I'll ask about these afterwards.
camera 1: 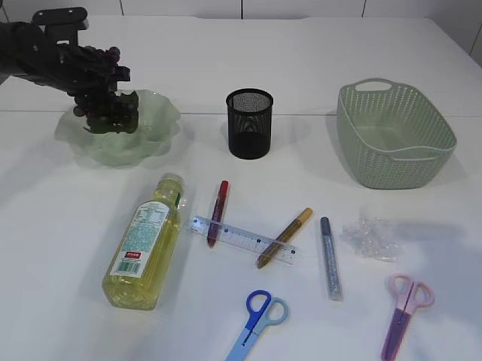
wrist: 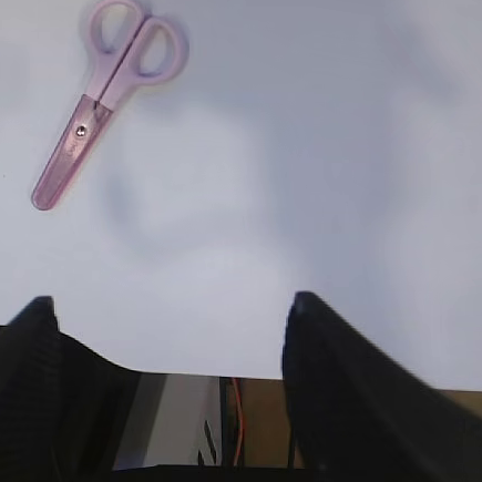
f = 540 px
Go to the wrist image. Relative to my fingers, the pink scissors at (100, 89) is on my left.
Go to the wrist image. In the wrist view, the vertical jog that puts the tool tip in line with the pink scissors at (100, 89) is 0.6 cm up.
